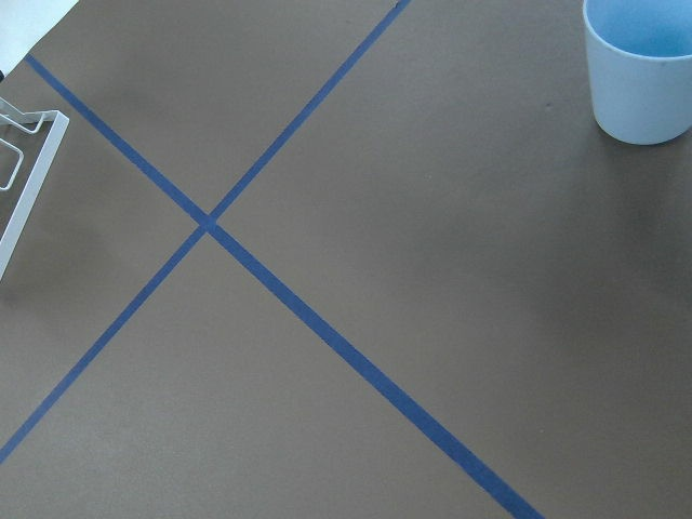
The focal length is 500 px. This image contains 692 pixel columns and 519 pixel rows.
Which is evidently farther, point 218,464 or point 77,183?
point 77,183

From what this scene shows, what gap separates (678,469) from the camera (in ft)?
0.769

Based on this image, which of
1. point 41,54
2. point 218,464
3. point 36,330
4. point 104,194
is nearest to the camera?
point 218,464

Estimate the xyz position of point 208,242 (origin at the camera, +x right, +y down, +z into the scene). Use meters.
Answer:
(-0.106, -0.015, 0.386)

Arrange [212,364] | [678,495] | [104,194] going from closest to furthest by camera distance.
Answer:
[678,495] → [212,364] → [104,194]

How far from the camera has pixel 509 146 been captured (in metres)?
0.329

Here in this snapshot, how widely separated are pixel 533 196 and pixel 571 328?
0.085m

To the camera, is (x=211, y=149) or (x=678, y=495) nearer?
(x=678, y=495)

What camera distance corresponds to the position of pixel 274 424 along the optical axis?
0.313 metres

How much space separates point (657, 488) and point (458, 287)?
139mm

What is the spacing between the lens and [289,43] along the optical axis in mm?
441

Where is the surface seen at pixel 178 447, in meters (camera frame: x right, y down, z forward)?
(-0.110, 0.121, 0.330)

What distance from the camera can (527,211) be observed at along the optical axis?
1.011 ft

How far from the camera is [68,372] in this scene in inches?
15.22

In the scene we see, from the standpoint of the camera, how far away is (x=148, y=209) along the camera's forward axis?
16.65 inches

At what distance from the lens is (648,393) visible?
0.822ft

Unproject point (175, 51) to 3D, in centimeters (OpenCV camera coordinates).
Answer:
(-16.8, -20.7, 49.4)

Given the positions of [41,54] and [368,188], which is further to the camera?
[41,54]

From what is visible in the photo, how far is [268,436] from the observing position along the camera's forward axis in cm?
31.1

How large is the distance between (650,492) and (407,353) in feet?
0.448

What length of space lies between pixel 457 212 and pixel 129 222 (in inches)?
10.83

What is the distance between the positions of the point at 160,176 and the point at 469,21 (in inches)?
11.05

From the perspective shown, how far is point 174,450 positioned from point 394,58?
325mm
